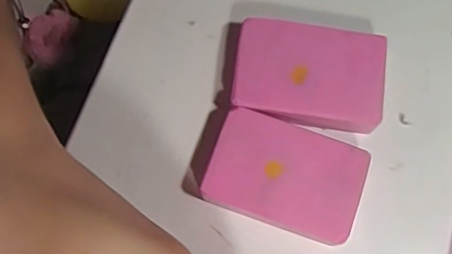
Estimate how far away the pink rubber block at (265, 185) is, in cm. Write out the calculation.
Edges: (196, 146), (359, 203)
Real size ≈ 7.9 cm
Size in pixels = √((359 − 196)² + (203 − 146)²) = 173 px
Focal length ≈ 540 px
Depth = focal length × real size ÷ size in pixels = 540 × 7.9 ÷ 173 = 24.7 cm
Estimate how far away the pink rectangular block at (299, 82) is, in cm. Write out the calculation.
Edges: (235, 64), (383, 86)
Real size ≈ 7.2 cm
Size in pixels = √((383 − 235)² + (86 − 64)²) = 150 px
Depth = focal length × real size ÷ size in pixels = 540 × 7.2 ÷ 150 = 25.9 cm
